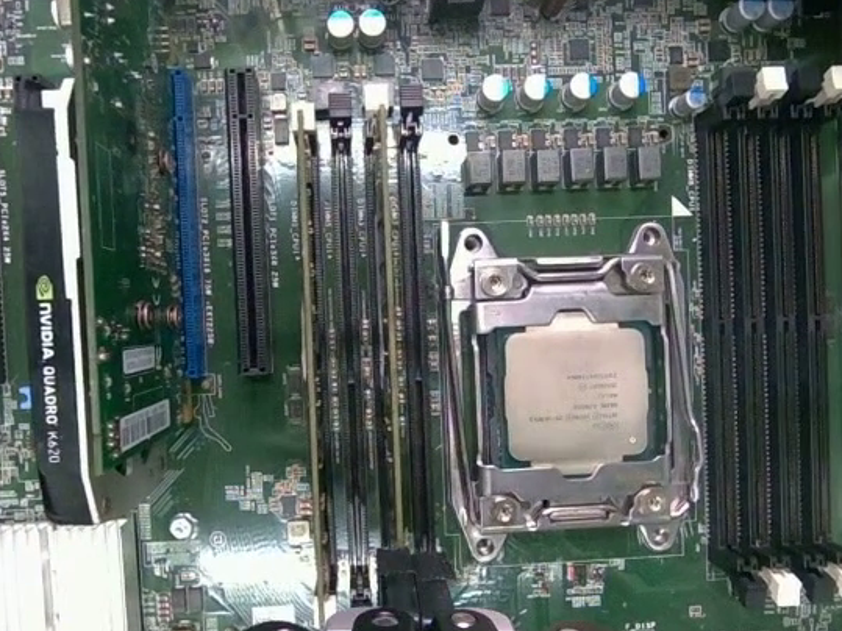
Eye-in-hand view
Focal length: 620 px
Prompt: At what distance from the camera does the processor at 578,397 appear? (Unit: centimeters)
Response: 18.5 centimeters

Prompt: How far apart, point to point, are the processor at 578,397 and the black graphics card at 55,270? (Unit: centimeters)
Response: 14.3 centimeters

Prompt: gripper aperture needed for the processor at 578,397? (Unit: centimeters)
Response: 4.4 centimeters

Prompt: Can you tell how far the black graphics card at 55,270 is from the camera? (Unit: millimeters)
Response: 119 millimeters

